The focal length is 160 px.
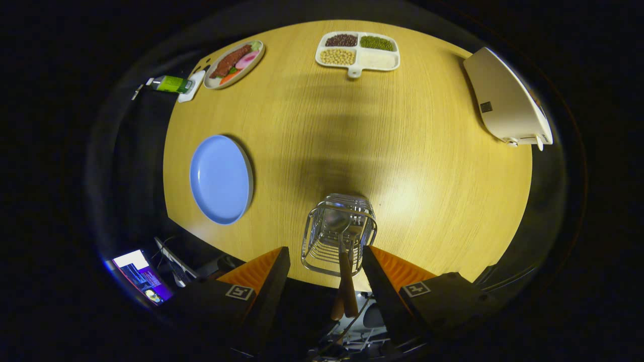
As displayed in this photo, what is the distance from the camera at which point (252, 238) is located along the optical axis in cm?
33.2

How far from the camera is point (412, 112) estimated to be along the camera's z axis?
0.712 ft

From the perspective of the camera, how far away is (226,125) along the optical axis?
297mm

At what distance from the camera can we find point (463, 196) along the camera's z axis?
21.8 cm

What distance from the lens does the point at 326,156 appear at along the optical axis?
262 mm

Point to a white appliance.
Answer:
(505, 100)

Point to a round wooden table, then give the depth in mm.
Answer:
(402, 151), 234 mm

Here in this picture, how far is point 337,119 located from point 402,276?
0.256 m

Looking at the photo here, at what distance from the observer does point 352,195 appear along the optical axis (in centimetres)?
26.3

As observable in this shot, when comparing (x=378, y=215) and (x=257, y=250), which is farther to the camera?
(x=257, y=250)

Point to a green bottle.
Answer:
[172, 83]

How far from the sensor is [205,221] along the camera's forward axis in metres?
0.369

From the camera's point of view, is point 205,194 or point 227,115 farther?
point 205,194

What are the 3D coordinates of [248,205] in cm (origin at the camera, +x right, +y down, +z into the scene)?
(-15.2, 4.0, 29.7)

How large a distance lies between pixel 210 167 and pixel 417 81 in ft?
1.576

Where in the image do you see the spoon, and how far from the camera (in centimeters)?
(333, 219), 25.9 centimeters

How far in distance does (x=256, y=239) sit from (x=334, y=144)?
280mm

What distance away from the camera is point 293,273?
0.328 m

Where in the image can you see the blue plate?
[220,179]

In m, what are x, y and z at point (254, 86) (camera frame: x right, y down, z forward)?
(-0.156, -0.253, 0.268)

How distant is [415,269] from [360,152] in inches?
8.13

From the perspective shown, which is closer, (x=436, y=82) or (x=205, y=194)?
(x=436, y=82)

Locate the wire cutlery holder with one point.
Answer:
(316, 251)
